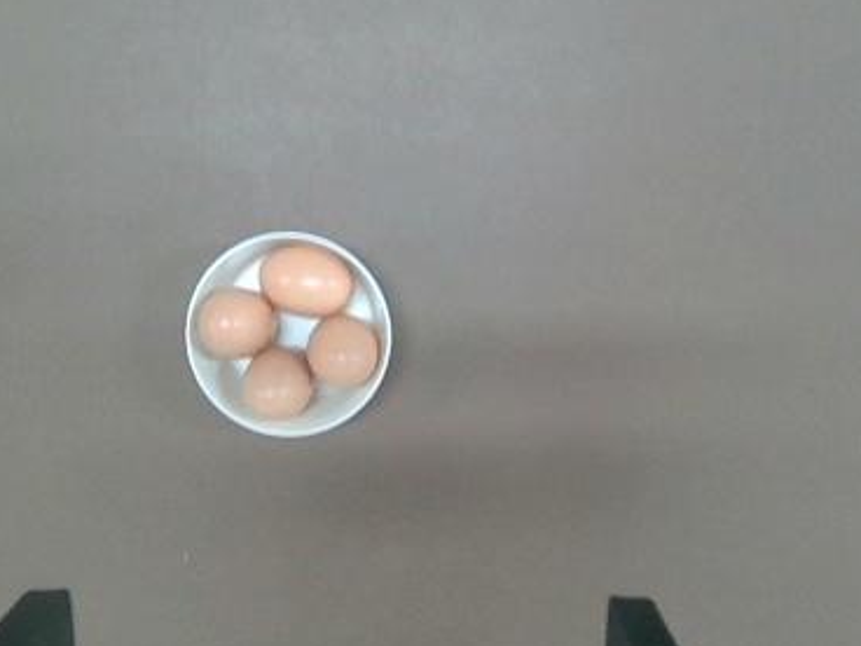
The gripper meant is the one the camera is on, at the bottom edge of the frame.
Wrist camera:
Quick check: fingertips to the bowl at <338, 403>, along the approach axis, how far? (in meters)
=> About 0.373 meters.
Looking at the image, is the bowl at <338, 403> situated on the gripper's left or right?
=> Left.
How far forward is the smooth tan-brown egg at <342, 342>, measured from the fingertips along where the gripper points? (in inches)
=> About 14.3 inches.
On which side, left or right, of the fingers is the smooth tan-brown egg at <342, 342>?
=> Left.
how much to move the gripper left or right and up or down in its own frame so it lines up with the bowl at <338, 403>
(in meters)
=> 0.027 meters to the left, 0.052 meters down.
